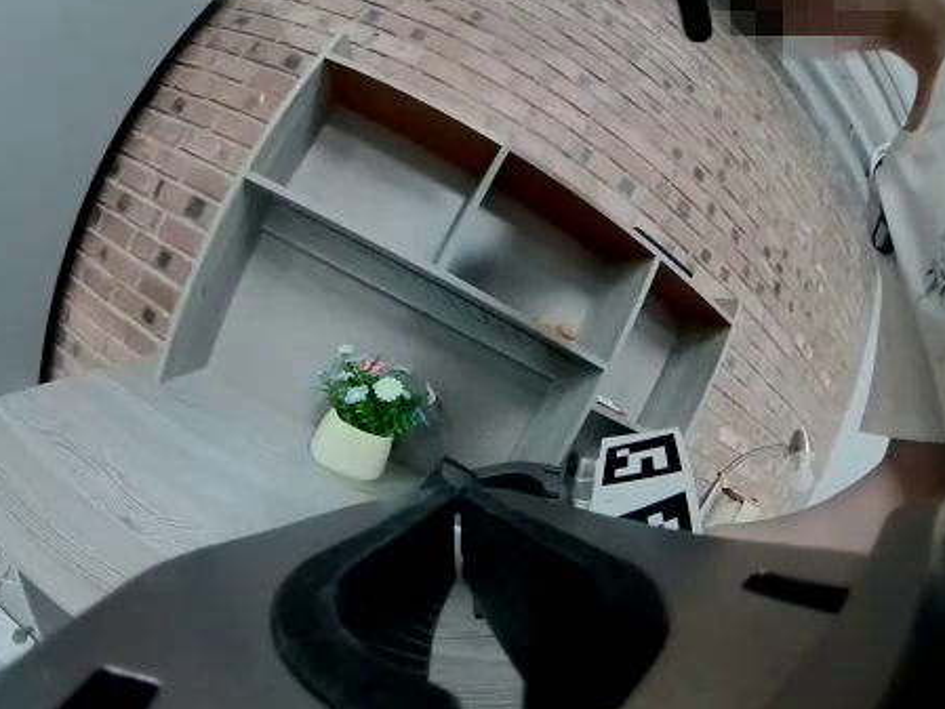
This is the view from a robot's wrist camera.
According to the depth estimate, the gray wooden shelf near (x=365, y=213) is 518mm from the camera.
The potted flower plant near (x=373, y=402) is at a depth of 457mm.
